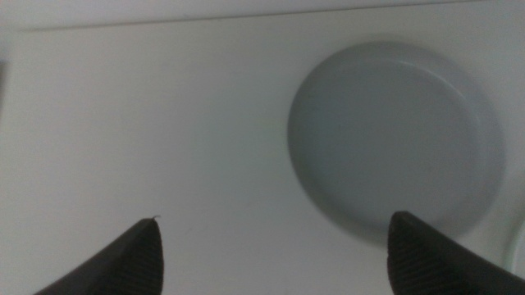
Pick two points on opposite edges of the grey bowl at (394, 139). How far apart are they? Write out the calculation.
Real size ≈ 20.0 cm
Opposite edges: (289, 152), (501, 129)
Size in pixels = √((501 - 289)² + (152 - 129)²) = 213 px
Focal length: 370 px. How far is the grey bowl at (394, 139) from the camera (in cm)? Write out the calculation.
Depth = focal length · real size / size in pixels = 370 · 20.0 / 213 = 34.7 cm
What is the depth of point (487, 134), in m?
0.344
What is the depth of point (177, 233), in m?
0.313
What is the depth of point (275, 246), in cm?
31.0
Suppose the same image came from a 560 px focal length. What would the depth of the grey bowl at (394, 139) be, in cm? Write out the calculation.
Depth = focal length · real size / size in pixels = 560 · 20.0 / 213 = 52.6 cm
